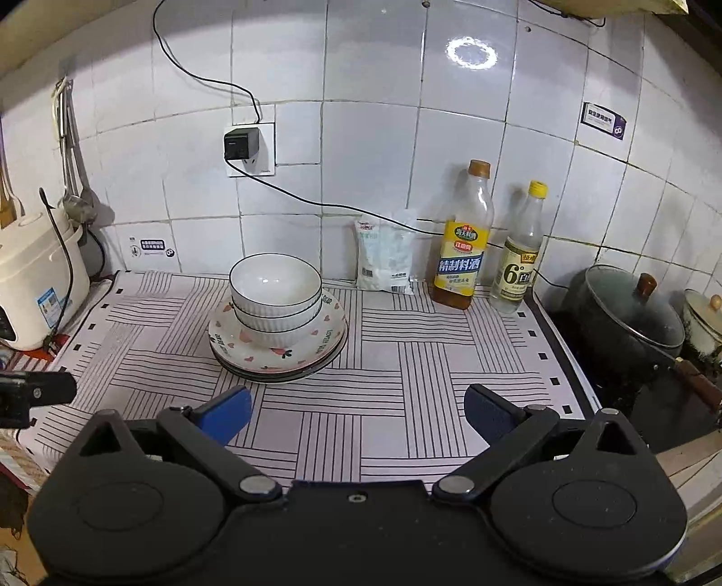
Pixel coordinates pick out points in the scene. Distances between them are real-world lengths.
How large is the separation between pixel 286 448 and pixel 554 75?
2.334 feet

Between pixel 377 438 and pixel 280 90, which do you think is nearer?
pixel 377 438

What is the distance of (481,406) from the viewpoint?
117 mm

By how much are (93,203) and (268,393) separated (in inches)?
20.95

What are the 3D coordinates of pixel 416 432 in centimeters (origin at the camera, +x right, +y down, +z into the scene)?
(7.6, 14.7, 39.2)

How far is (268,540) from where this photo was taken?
0.04 m

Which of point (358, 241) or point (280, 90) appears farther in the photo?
point (358, 241)

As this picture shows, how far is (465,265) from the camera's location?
54.1 centimetres

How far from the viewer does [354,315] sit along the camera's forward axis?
22.15 inches

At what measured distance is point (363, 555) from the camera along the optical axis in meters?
0.04

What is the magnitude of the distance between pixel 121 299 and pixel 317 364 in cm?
45.5

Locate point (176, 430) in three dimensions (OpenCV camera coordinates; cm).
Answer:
(-4.7, 3.1, 7.6)

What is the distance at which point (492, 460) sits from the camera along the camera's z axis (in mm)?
64

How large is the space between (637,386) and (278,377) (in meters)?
0.67

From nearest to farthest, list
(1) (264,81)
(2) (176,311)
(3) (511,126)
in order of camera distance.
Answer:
(1) (264,81) < (3) (511,126) < (2) (176,311)

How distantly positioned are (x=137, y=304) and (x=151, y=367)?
0.595 feet

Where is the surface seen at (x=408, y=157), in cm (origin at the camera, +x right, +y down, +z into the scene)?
(8.8, -26.0, 50.9)

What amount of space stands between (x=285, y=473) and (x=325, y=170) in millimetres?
460

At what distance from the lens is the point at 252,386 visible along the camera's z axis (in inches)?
17.08

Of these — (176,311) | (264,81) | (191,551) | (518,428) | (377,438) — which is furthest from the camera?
(176,311)

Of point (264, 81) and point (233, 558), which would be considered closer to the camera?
point (233, 558)

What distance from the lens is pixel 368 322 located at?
553 millimetres

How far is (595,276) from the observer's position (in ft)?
1.74
